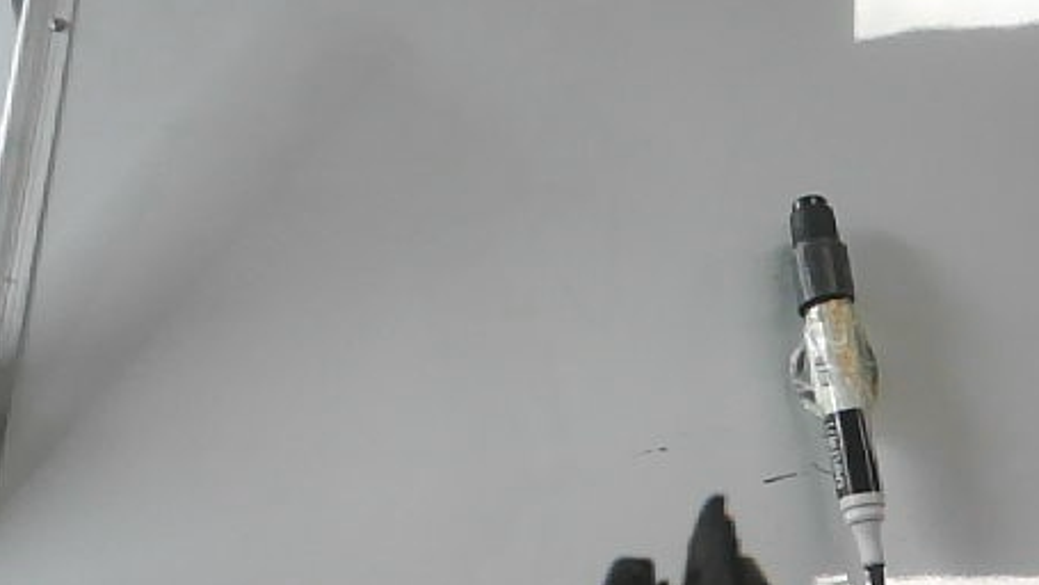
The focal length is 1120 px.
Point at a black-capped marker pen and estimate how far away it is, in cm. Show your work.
Position in the image: (836, 364)
Edge pixels: (795, 204), (883, 549)
Apparent size = √((883 - 795)² + (549 - 204)²) = 356 px
Actual size ≈ 12.1 cm
Depth = focal length × actual size / apparent size = 1120 × 12.1 / 356 = 38.1 cm
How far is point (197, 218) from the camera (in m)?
0.412
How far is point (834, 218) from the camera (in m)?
0.389
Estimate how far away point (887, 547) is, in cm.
37.8
